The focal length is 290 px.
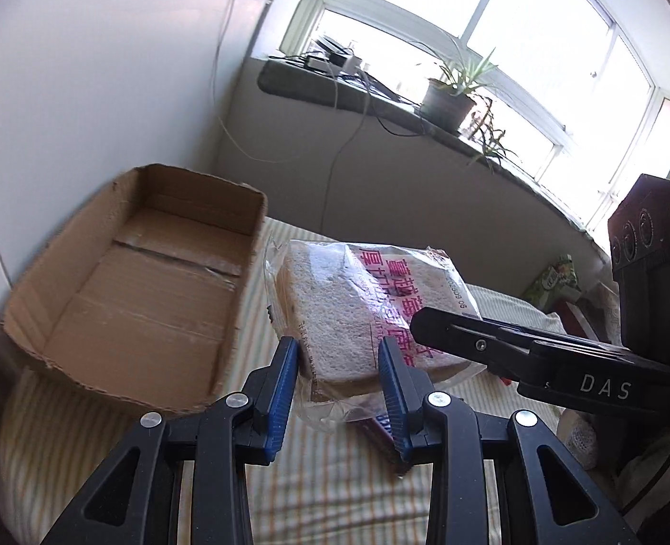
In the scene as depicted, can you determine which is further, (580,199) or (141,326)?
(580,199)

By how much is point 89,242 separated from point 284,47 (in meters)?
1.246

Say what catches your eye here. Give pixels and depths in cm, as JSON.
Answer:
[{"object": "open cardboard box", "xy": [154, 297], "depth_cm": 23.1}, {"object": "potted plant", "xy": [446, 100], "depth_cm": 60.5}]

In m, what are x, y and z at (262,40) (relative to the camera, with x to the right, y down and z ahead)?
(-0.177, -0.551, 0.525)

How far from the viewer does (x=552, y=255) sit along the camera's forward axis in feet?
2.902

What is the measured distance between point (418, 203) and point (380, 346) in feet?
2.284

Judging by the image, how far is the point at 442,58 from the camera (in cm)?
107.0

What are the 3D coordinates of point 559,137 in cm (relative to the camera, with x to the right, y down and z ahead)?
(135.8, -81.5, 125.6)

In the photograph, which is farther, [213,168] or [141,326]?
[213,168]

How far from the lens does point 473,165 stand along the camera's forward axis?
2.228ft

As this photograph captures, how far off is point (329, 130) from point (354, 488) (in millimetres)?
663

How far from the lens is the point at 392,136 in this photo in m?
0.632

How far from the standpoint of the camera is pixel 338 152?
65.7 centimetres

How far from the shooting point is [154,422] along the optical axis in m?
0.064

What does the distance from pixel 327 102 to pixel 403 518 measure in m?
0.713

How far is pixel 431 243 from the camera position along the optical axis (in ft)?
2.720

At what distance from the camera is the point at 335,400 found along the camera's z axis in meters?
0.115
